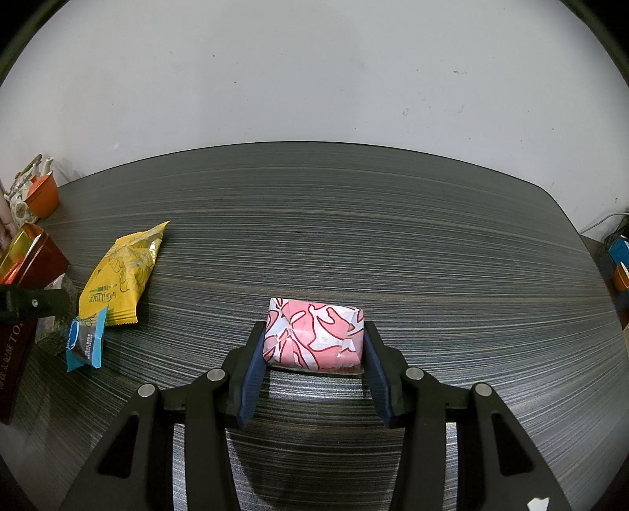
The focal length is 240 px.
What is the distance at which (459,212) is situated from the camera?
0.217m

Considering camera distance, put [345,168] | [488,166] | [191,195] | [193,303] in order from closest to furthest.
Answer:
[193,303]
[191,195]
[345,168]
[488,166]

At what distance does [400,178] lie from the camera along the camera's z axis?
0.822 feet

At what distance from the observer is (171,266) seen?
16.9cm

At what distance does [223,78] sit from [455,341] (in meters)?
0.377

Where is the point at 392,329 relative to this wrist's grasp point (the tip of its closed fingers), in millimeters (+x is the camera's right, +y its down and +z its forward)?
(47, 3, 10)

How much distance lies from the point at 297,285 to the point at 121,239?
0.581 ft

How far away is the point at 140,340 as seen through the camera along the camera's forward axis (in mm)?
128

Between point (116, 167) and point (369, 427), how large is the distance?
1.734ft

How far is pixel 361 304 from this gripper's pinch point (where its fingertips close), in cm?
3.8

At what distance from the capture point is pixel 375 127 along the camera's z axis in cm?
28.3

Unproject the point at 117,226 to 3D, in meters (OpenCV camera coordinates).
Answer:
(-0.221, -0.044, 0.204)

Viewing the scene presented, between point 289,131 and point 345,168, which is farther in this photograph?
point 289,131

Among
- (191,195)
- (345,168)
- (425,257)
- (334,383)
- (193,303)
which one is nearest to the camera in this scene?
(334,383)

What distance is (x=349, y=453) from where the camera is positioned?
0.306 ft

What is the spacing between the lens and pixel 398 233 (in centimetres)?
19.3

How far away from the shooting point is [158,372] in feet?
0.381

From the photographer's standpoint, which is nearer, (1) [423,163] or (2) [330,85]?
(2) [330,85]

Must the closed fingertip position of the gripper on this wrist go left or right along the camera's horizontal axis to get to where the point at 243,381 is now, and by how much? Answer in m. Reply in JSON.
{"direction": "left", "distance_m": 0.024}

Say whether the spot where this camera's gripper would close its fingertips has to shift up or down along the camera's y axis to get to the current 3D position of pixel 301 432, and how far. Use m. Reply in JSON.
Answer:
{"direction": "down", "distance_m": 0.048}

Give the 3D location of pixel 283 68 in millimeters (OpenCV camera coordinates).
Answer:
(-37, -244, 227)

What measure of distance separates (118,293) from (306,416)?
0.149 metres

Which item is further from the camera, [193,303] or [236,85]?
[236,85]

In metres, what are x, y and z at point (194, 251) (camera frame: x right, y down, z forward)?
(-0.095, -0.011, 0.179)

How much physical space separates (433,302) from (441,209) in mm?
116

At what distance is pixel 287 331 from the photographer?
0.363ft

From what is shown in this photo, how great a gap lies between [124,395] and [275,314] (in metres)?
0.118
